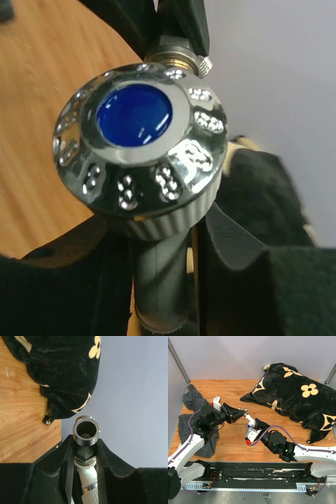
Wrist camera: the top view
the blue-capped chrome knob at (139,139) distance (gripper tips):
3.1in
